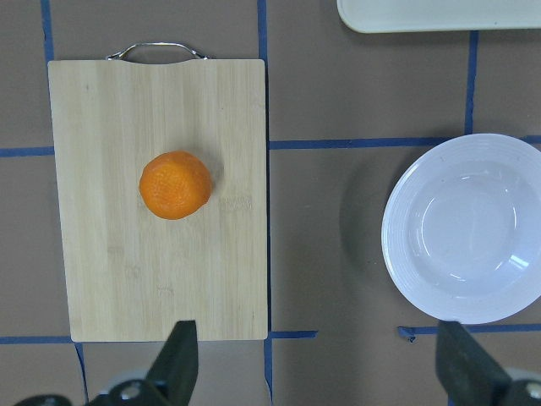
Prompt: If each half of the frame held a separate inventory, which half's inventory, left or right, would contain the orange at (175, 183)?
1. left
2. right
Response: 1.

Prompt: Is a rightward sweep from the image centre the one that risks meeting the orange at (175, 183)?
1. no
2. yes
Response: 1.

